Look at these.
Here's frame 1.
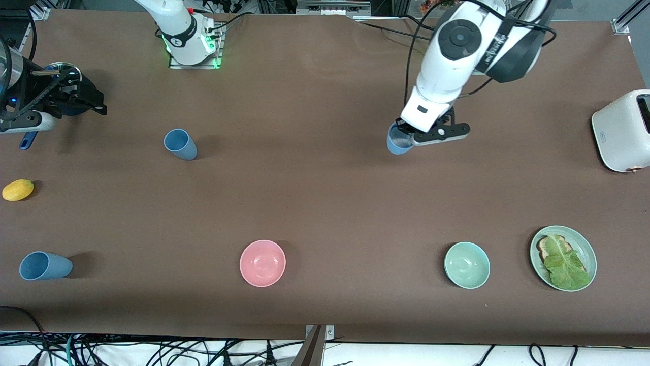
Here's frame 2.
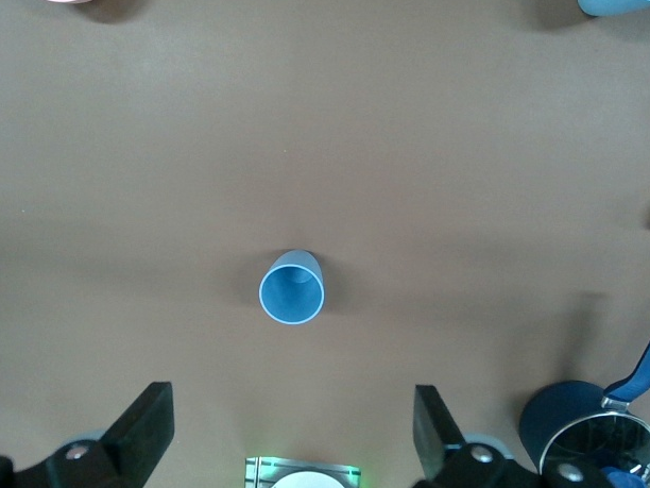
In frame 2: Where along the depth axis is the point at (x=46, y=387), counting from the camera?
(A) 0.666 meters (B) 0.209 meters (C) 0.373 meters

A

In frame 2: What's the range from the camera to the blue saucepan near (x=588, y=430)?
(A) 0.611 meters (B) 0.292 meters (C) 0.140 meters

A

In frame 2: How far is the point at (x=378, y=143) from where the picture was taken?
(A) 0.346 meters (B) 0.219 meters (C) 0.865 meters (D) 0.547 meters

D

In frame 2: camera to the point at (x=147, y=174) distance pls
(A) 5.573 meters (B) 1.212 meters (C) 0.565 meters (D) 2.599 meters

C

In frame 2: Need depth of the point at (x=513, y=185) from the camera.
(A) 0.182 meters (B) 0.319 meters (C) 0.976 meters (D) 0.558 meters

D

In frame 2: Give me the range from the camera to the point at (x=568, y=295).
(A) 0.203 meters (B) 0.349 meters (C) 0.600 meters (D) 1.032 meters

C

